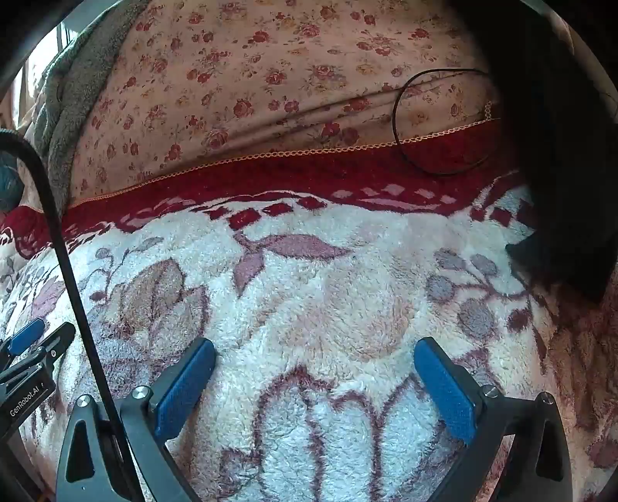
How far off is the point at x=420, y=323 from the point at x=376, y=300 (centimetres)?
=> Approximately 2.7 centimetres.
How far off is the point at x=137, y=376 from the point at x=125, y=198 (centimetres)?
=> Approximately 32.8 centimetres.
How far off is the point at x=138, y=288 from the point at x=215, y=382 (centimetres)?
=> Approximately 9.6 centimetres.
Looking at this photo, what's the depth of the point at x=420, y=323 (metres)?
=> 0.115 metres.
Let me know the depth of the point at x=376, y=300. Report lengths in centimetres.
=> Roughly 12.5 centimetres.
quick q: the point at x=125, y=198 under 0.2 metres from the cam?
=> no
